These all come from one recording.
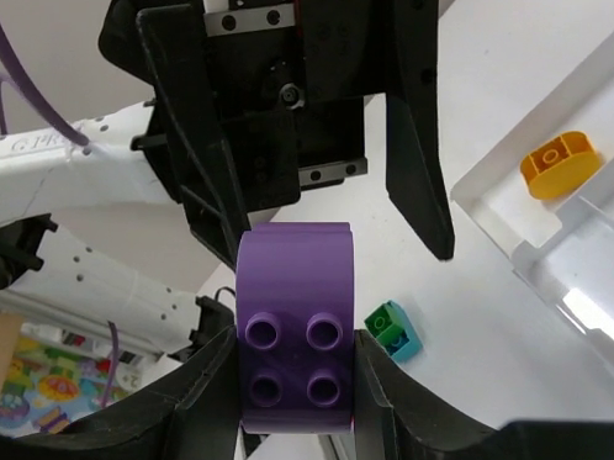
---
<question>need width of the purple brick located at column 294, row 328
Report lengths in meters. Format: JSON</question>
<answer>{"value_m": 0.031}</answer>
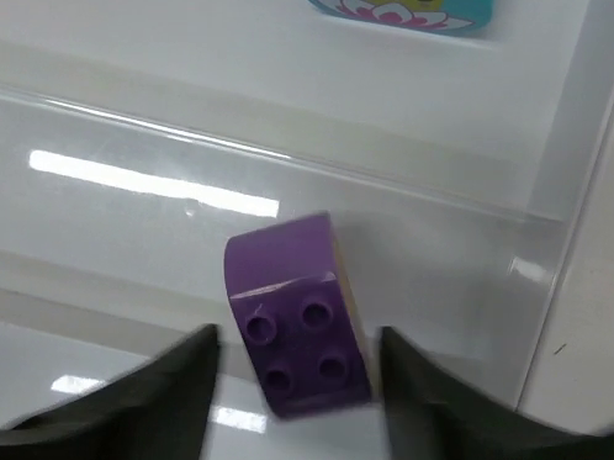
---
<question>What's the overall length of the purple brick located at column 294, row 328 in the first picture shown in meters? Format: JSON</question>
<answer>{"value_m": 0.059}</answer>
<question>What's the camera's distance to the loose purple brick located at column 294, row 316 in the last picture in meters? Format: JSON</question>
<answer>{"value_m": 0.132}</answer>
